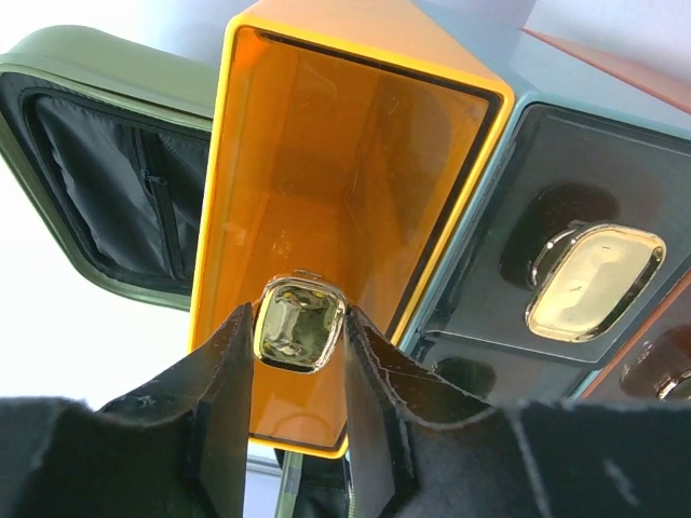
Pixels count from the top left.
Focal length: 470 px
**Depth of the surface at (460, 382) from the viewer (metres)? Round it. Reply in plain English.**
I'd estimate 0.18 metres.

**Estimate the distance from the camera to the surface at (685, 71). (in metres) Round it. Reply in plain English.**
Looks like 0.28 metres.

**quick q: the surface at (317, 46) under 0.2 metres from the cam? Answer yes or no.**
yes

